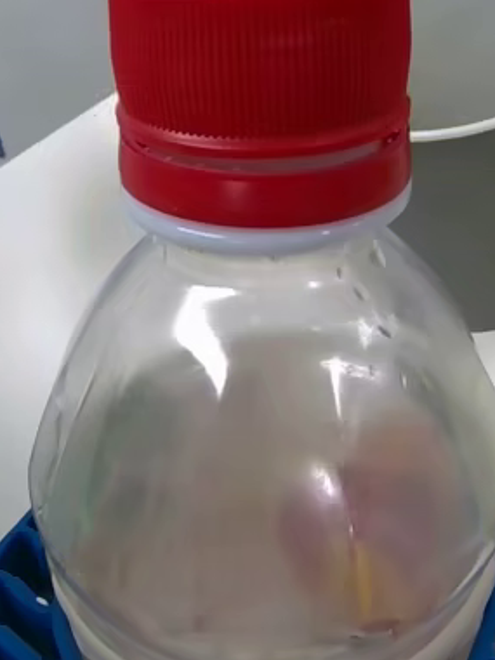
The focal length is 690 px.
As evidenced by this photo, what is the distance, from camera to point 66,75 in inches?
67.59

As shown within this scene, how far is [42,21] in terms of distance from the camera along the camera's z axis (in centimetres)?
160.0

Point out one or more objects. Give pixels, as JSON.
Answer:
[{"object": "bottle", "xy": [263, 393]}]

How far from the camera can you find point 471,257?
0.449m

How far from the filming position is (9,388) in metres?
0.670

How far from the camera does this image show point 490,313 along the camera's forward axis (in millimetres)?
510

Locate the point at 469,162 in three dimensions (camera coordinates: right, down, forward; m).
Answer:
(0.123, -0.093, 0.366)

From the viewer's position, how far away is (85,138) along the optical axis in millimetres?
893

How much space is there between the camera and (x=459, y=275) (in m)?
0.469

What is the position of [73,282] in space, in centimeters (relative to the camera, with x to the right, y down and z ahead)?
(-18.3, -5.2, 73.1)

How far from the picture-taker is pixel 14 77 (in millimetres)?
1650
